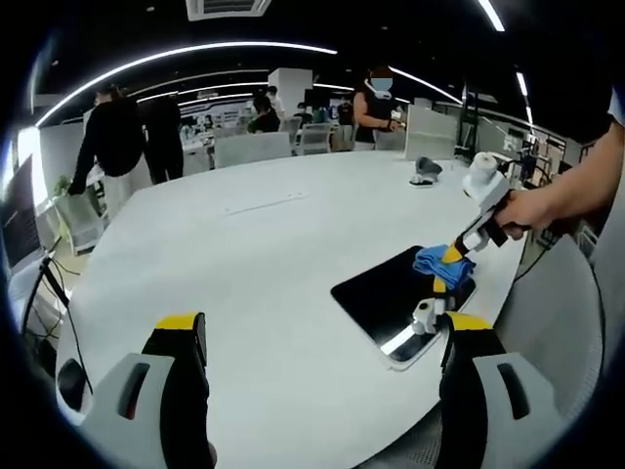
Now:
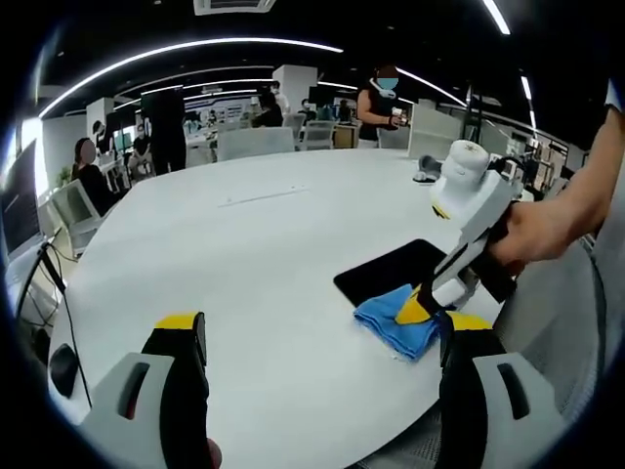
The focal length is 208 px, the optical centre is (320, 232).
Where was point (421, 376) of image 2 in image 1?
[420, 378]
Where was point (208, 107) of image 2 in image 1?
[204, 112]
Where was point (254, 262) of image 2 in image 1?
[255, 273]
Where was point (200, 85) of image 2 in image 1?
[196, 90]
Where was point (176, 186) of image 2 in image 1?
[174, 195]
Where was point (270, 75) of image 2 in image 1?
[265, 79]
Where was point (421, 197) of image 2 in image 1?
[419, 202]
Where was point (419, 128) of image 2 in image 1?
[416, 129]
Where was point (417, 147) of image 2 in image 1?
[414, 148]
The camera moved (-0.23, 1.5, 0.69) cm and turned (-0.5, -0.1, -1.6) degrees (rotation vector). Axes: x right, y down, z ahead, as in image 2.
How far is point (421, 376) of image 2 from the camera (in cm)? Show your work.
In image 1: (420, 378)
Lens distortion: too large to triangulate
Depth by eye ≈ 17.4 cm
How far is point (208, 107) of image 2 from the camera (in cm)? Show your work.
In image 1: (204, 112)
Lens distortion: too large to triangulate
Depth by eye ≈ 408.2 cm
